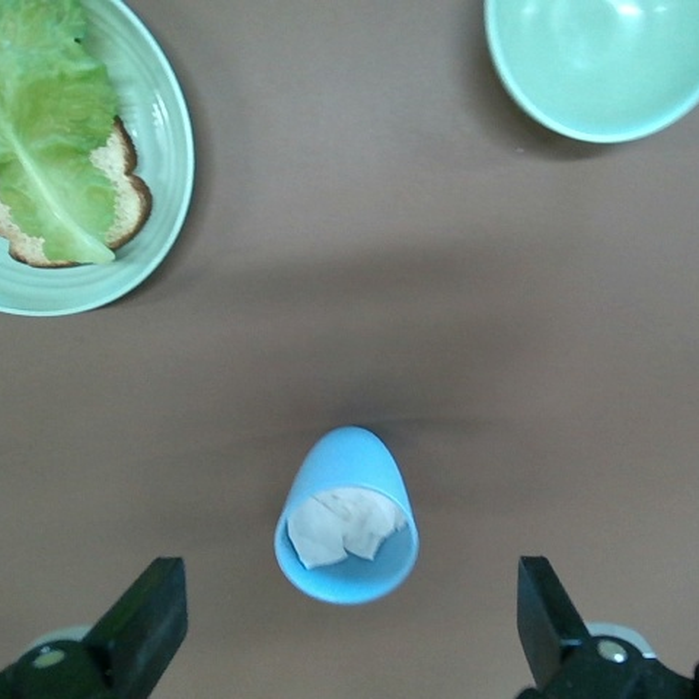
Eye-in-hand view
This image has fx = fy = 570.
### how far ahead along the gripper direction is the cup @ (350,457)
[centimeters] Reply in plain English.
The along-axis distance from the fingertips to the cup @ (350,457) works out to 17.4 cm.

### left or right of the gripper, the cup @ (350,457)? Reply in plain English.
The lateral correction needed for the cup @ (350,457) is to the left.

